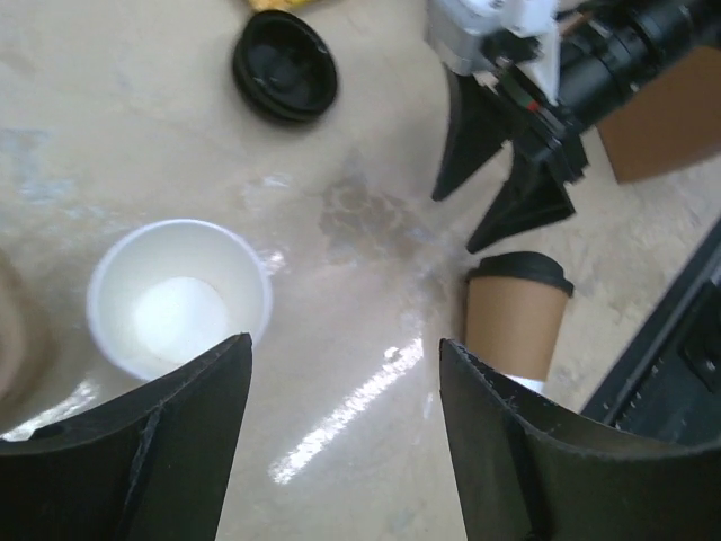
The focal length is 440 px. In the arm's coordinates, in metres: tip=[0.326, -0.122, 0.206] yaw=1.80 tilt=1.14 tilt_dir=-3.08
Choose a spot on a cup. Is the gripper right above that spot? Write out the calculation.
Cup: at (181, 284)
Going straight down, the gripper lands at: (263, 374)
Offset right in the picture ≈ -0.062 m
Offset up in the picture ≈ 0.062 m
Picture right, in the arm's axes = (cos(yaw), sin(yaw)) = (cos(1.80), sin(1.80)) = (-0.227, 0.974)
Picture up, in the arm's axes = (-sin(yaw), cos(yaw)) = (-0.974, -0.227)
Move = offset right · picture right + offset up · picture up = -0.062 · (-0.227, 0.974) + 0.062 · (-0.974, -0.227) = (-0.046, -0.074) m
Target = tip + move = (0.326, -0.122) + (-0.046, -0.074) = (0.280, -0.196) m
Distance to move = √((-0.046)² + (-0.074)²) = 0.087 m
Lined up (within 0.02 m)? 0.087 ≥ 0.02, so no
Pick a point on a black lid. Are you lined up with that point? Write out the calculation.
Black lid: at (284, 67)
Going straight down, the gripper lands at: (263, 374)
Offset right in the picture ≈ -0.002 m
Offset up in the picture ≈ 0.249 m
Picture right, in the arm's axes = (cos(yaw), sin(yaw)) = (cos(1.80), sin(1.80)) = (-0.227, 0.974)
Picture up, in the arm's axes = (-sin(yaw), cos(yaw)) = (-0.974, -0.227)
Move = offset right · picture right + offset up · picture up = -0.002 · (-0.227, 0.974) + 0.249 · (-0.974, -0.227) = (-0.242, -0.058) m
Target = tip + move = (0.326, -0.122) + (-0.242, -0.058) = (0.084, -0.180) m
Distance to move = √((-0.242)² + (-0.058)²) = 0.249 m
Lined up (within 0.02 m)? 0.249 ≥ 0.02, so no
